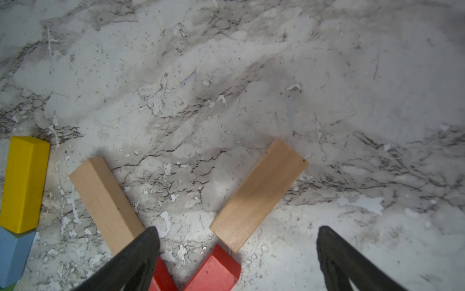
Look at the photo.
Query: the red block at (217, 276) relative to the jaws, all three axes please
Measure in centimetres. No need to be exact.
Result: left: 1 cm, then down: 6 cm, then forward: 1 cm
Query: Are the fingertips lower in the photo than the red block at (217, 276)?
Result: no
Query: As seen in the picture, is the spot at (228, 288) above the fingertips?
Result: no
